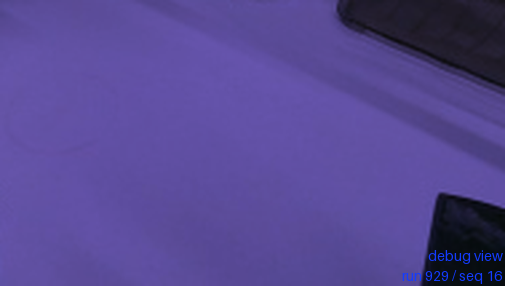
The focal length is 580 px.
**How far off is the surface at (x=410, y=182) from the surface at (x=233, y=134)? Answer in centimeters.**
~5.3 cm.

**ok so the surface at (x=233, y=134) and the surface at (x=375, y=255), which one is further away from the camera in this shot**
The surface at (x=233, y=134).

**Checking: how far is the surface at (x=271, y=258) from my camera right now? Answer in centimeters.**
~15.5 cm.

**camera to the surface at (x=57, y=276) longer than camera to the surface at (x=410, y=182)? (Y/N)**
N.

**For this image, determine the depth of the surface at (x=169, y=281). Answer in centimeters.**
~14.9 cm.

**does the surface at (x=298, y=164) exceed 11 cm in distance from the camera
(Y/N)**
Y.

